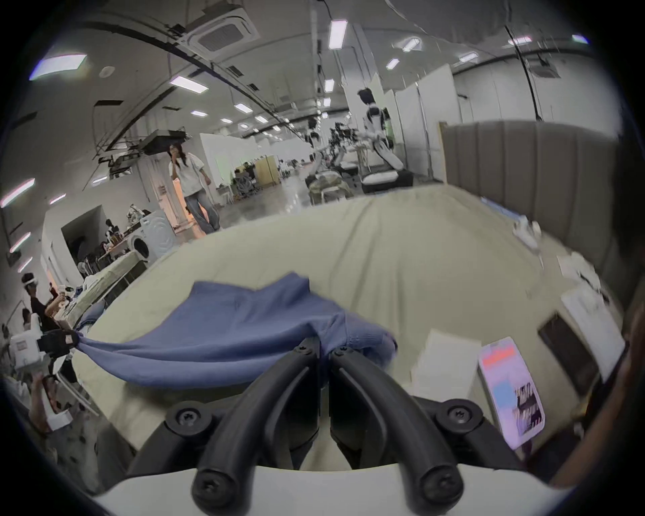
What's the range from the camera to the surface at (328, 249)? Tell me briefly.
Close to 54.1 cm.
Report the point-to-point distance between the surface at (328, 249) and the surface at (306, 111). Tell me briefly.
Roughly 888.0 cm.
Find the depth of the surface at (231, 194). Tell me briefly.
Somewhere near 662.3 cm.
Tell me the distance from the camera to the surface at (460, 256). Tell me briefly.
Approximately 36.3 cm.
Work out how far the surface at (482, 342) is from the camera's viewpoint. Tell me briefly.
19.0 cm, roughly.
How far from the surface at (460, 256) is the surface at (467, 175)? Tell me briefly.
Approximately 64.4 cm.
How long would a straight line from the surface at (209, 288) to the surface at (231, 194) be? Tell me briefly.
My estimate is 740.0 cm.
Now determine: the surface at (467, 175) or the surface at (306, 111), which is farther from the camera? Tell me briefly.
Probably the surface at (306, 111).
